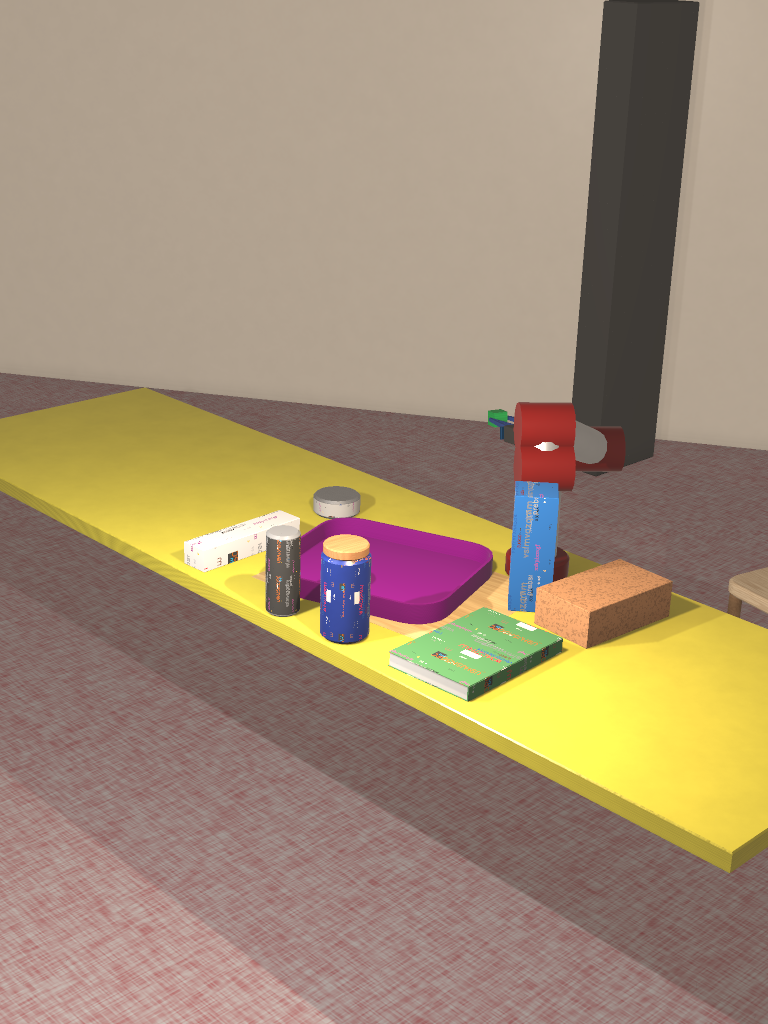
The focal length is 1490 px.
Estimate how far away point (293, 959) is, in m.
2.663
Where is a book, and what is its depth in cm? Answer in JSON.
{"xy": [475, 653], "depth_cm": 213.5}
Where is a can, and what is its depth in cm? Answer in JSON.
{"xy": [336, 502], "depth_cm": 265.1}
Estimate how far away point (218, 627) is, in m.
3.908
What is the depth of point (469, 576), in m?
2.365
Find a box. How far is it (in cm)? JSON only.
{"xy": [532, 542], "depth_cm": 228.2}
